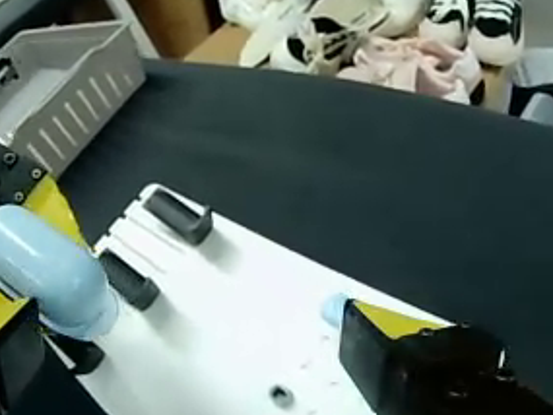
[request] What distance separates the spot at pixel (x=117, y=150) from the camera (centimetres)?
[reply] 40.0
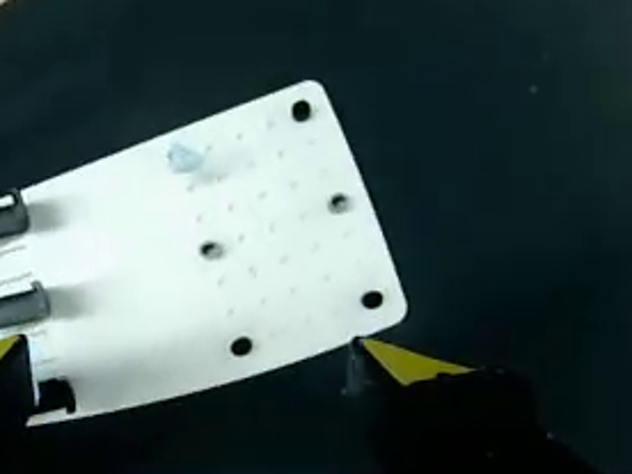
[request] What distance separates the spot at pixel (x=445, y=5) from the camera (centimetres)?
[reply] 31.7
